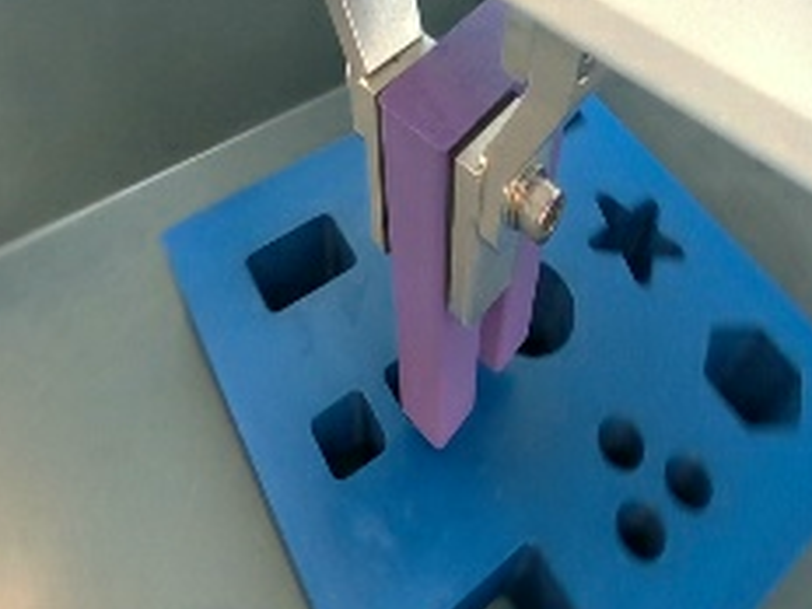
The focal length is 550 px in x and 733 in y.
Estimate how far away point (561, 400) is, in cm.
21.8
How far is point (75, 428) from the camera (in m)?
0.256
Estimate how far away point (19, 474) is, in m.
0.245
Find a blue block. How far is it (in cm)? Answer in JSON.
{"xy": [673, 435], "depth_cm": 21.4}
